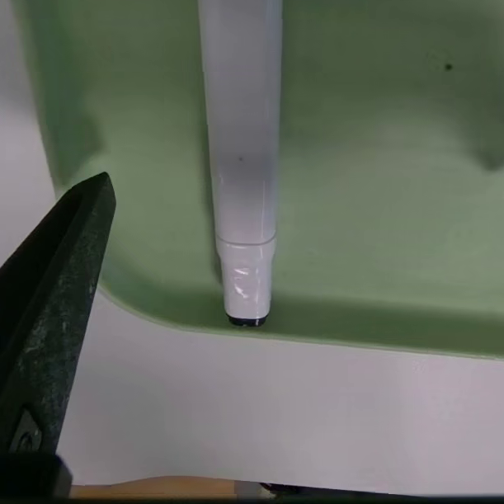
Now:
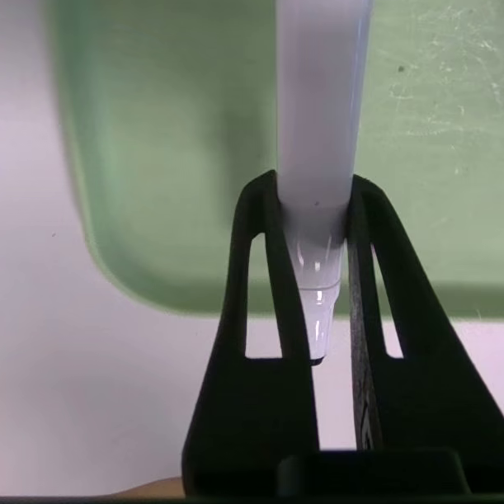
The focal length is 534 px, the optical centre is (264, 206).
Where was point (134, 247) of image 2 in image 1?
[124, 249]
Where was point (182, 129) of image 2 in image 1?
[178, 124]
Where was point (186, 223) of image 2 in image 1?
[181, 227]
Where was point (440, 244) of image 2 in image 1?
[475, 270]
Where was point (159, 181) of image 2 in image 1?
[151, 180]
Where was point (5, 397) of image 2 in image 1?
out of view
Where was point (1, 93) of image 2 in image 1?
out of view
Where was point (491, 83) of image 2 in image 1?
out of view
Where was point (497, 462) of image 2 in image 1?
on the gripper
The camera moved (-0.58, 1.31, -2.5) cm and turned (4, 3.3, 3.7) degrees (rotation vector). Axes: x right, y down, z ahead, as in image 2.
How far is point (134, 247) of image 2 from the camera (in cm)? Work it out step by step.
Same point in image 1: (124, 249)
Lens distortion: small
With the camera's turn undone = (124, 249) rotated by (-4, -3.3, -3.7) degrees = (94, 298)
Shift in y = 298 - 247 = 51 px
Pixels from centre = 298 - 206 = 92 px
Depth = (focal length * move down - pixels from centre * move ahead) / shift = (534 * 1.31 - 92 * (-2.5)) / 51 = (699.54 - (-230)) / 51 = 929.54 / 51 = 18.2 cm
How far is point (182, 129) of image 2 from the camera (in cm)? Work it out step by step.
Same point in image 1: (178, 124)
Lens distortion: small
With the camera's turn undone = (178, 124) rotated by (-4, -3.3, -3.7) degrees = (143, 168)
Shift in x = 143 - 182 = -39 px
Pixels from centre = 143 - 264 = -121 px
Depth = (focal length * move right - pixels from centre * move ahead) / shift = (534 * (-0.58) - (-121) * (-2.5)) / (-39) = (-309.72 - 302.5) / (-39) = -612.22 / (-39) = 15.7 cm
